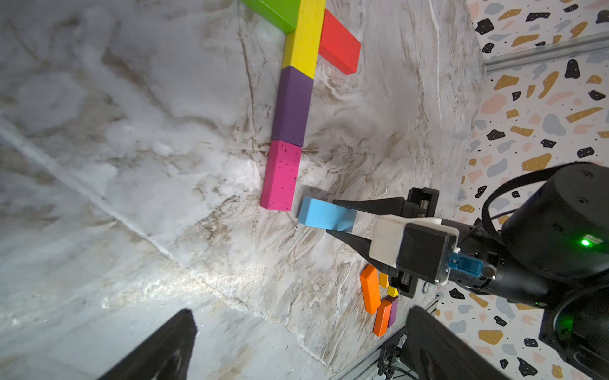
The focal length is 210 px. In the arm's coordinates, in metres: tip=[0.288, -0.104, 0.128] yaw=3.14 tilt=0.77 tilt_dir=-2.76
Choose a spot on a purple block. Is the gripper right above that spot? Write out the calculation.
Purple block: at (295, 92)
Spot straight below the gripper: (208, 239)
Offset right in the image ~ 0.081 m
Offset up in the image ~ 0.116 m
Image right, in the arm's axes = (cos(yaw), sin(yaw)) = (cos(3.14), sin(3.14)) = (-1.000, 0.002)
Image up, in the arm's axes = (-sin(yaw), cos(yaw)) = (-0.002, -1.000)
Move = offset right * image right + offset up * image up = 0.081 * (-1.000, 0.002) + 0.116 * (-0.002, -1.000) = (-0.081, -0.116) m
Goal = tip + move = (0.288, -0.104) + (-0.081, -0.116) = (0.207, -0.220) m
Distance to move = sqrt((-0.081)**2 + (-0.116)**2) = 0.141 m
Lined up (within 0.02 m)? 0.141 >= 0.02, so no
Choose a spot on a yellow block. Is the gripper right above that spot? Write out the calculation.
Yellow block: at (301, 50)
Spot straight below the gripper: (208, 239)
Offset right in the image ~ 0.088 m
Offset up in the image ~ 0.150 m
Image right, in the arm's axes = (cos(yaw), sin(yaw)) = (cos(3.14), sin(3.14)) = (-1.000, 0.002)
Image up, in the arm's axes = (-sin(yaw), cos(yaw)) = (-0.002, -1.000)
Move = offset right * image right + offset up * image up = 0.088 * (-1.000, 0.002) + 0.150 * (-0.002, -1.000) = (-0.088, -0.150) m
Goal = tip + move = (0.288, -0.104) + (-0.088, -0.150) = (0.200, -0.254) m
Distance to move = sqrt((-0.088)**2 + (-0.150)**2) = 0.174 m
Lined up (within 0.02 m)? 0.174 >= 0.02, so no
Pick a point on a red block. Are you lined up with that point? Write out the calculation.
Red block: at (339, 45)
Spot straight below the gripper: (208, 239)
Offset right in the image ~ 0.139 m
Offset up in the image ~ 0.166 m
Image right, in the arm's axes = (cos(yaw), sin(yaw)) = (cos(3.14), sin(3.14)) = (-1.000, 0.002)
Image up, in the arm's axes = (-sin(yaw), cos(yaw)) = (-0.002, -1.000)
Move = offset right * image right + offset up * image up = 0.139 * (-1.000, 0.002) + 0.166 * (-0.002, -1.000) = (-0.139, -0.166) m
Goal = tip + move = (0.288, -0.104) + (-0.139, -0.166) = (0.149, -0.270) m
Distance to move = sqrt((-0.139)**2 + (-0.166)**2) = 0.217 m
Lined up (within 0.02 m)? 0.217 >= 0.02, so no
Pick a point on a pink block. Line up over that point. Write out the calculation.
Pink block: at (284, 153)
Spot straight below the gripper: (208, 239)
Offset right in the image ~ 0.068 m
Offset up in the image ~ 0.065 m
Image right, in the arm's axes = (cos(yaw), sin(yaw)) = (cos(3.14), sin(3.14)) = (-1.000, 0.002)
Image up, in the arm's axes = (-sin(yaw), cos(yaw)) = (-0.002, -1.000)
Move = offset right * image right + offset up * image up = 0.068 * (-1.000, 0.002) + 0.065 * (-0.002, -1.000) = (-0.068, -0.065) m
Goal = tip + move = (0.288, -0.104) + (-0.068, -0.065) = (0.220, -0.169) m
Distance to move = sqrt((-0.068)**2 + (-0.065)**2) = 0.094 m
Lined up to begin with (within 0.02 m)? 0.094 >= 0.02, so no
